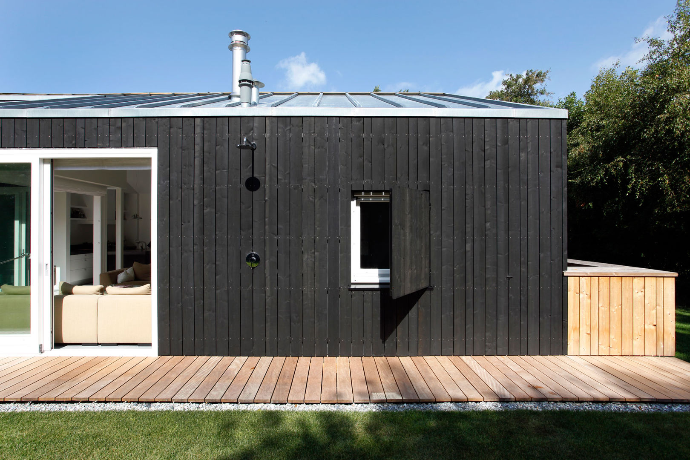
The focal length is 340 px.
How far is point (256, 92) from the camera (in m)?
3.957
